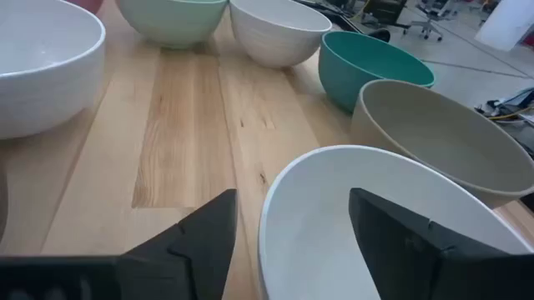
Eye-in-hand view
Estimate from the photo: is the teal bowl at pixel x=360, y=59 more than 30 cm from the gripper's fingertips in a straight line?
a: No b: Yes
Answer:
b
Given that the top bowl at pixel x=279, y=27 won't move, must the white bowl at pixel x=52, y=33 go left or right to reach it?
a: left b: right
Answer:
b
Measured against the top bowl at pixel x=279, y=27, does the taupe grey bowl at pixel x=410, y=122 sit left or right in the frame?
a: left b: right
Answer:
b
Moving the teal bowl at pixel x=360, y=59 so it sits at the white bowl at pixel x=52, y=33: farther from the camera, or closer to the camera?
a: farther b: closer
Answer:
b
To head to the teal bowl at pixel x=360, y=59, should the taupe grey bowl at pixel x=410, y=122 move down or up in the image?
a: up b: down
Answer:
a
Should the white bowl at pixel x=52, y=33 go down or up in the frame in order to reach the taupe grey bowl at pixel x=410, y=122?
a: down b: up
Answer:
a
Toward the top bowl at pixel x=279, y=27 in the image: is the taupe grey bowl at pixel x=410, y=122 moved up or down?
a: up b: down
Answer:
a
